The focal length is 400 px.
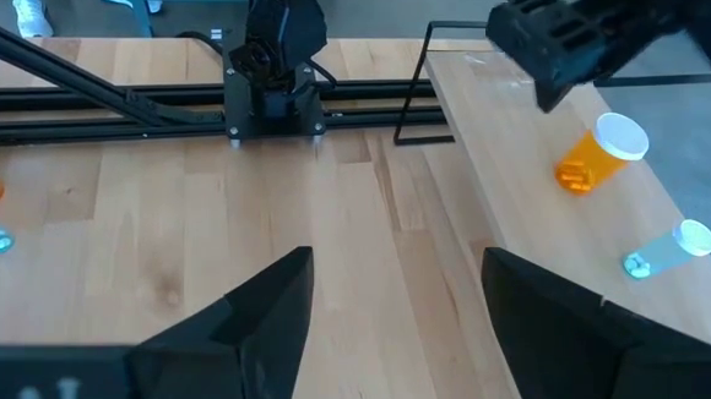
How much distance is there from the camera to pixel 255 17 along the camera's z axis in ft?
1.332

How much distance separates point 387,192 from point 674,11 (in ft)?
1.127

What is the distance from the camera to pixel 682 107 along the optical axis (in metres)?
2.074

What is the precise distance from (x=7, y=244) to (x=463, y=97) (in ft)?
1.612

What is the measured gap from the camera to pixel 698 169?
1.837 meters

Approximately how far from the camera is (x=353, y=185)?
51.0 centimetres

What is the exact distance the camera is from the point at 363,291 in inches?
17.26

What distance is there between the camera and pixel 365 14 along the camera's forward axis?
2.102 meters

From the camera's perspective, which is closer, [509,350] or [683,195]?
[509,350]

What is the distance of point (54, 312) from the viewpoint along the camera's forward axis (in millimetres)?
378

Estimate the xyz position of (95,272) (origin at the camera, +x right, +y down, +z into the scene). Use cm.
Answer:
(-26.7, 7.5, 40.3)

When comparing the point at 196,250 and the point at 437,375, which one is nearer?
the point at 437,375

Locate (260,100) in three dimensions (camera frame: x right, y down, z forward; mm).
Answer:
(-118, -123, 494)

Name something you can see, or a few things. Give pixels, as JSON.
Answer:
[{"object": "clear bluish bottle", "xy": [660, 252]}]

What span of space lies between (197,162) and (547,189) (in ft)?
1.300

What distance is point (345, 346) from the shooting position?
40.4cm

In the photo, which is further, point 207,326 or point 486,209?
point 486,209

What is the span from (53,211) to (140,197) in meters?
0.087
